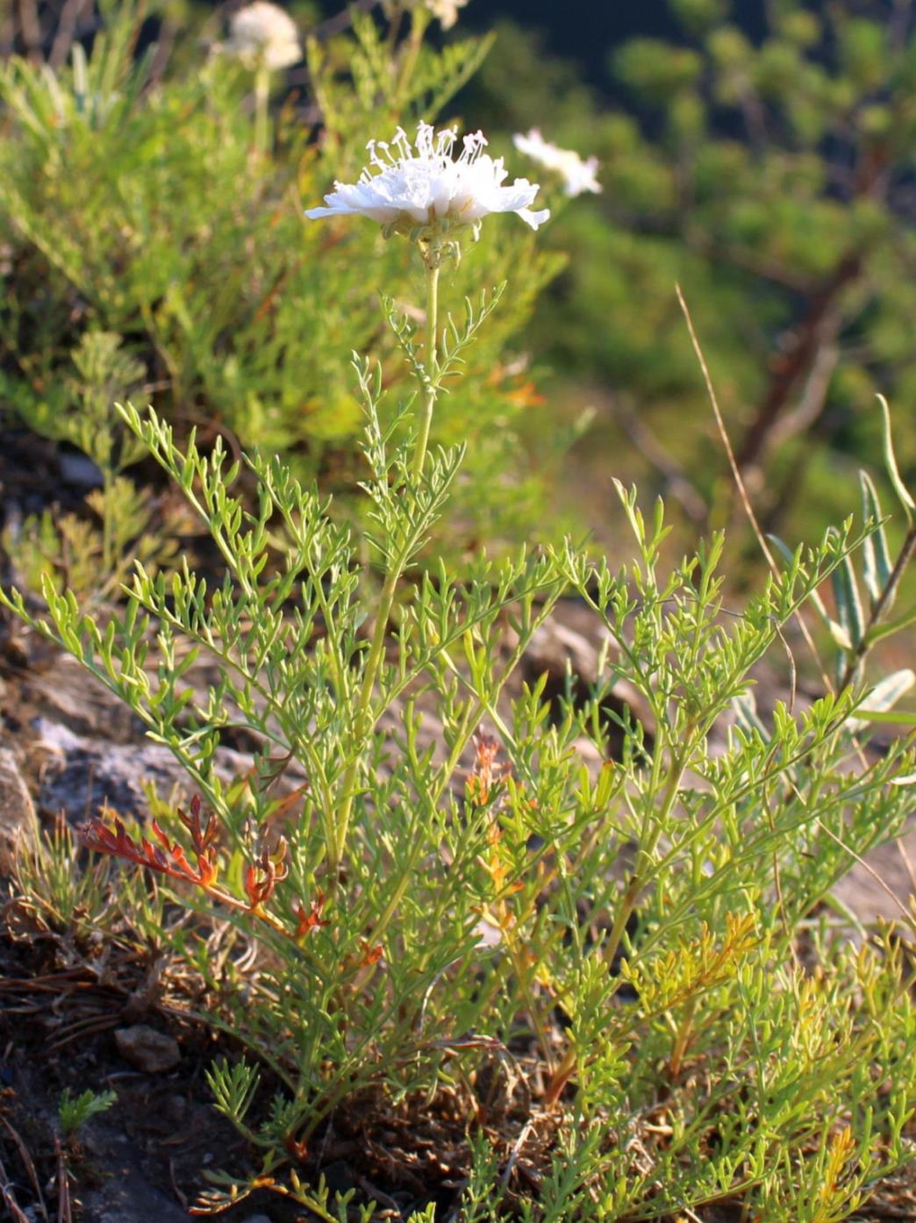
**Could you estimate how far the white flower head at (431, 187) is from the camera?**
Approx. 0.321 m

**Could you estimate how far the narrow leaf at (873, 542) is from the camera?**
Approx. 0.420 m

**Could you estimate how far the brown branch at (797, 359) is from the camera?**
Approx. 1.111 m

